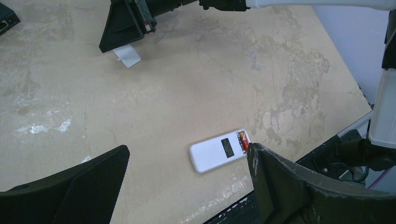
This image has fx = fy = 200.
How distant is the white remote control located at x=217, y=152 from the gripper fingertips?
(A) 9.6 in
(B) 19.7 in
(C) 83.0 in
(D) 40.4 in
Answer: A
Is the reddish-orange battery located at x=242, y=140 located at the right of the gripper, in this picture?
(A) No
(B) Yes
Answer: B
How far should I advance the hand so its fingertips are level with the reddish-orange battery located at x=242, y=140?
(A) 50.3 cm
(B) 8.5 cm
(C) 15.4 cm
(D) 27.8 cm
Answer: C
